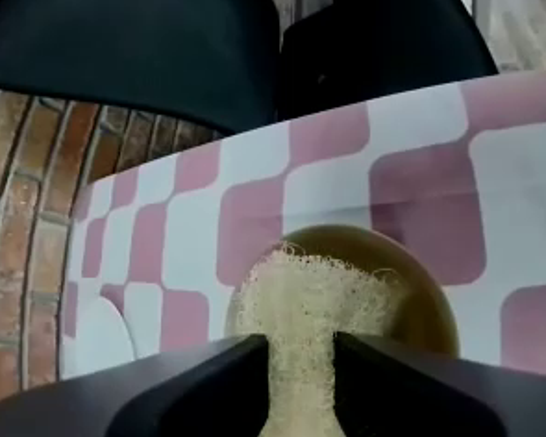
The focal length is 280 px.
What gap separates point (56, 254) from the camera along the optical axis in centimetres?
40.2

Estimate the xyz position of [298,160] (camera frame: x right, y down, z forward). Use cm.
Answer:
(2.0, -4.6, 21.5)

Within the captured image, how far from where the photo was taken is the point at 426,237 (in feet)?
0.506

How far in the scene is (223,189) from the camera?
0.829ft

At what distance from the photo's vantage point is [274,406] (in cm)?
10.2

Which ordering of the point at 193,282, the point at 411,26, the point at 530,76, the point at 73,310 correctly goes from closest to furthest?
1. the point at 530,76
2. the point at 193,282
3. the point at 73,310
4. the point at 411,26

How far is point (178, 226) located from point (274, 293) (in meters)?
0.184

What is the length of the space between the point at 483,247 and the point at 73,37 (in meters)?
0.487

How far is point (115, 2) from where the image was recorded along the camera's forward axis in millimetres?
331

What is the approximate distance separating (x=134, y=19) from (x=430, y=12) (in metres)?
0.591

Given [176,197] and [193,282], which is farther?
[176,197]

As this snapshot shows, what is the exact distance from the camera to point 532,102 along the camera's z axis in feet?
0.418

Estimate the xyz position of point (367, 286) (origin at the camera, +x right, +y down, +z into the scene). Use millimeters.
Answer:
(42, 31, 122)

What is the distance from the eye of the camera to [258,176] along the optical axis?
0.234 metres

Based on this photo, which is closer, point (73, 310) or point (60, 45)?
point (60, 45)

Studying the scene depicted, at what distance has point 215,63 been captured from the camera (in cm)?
45.0

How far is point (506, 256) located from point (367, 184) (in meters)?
0.097

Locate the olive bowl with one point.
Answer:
(421, 291)
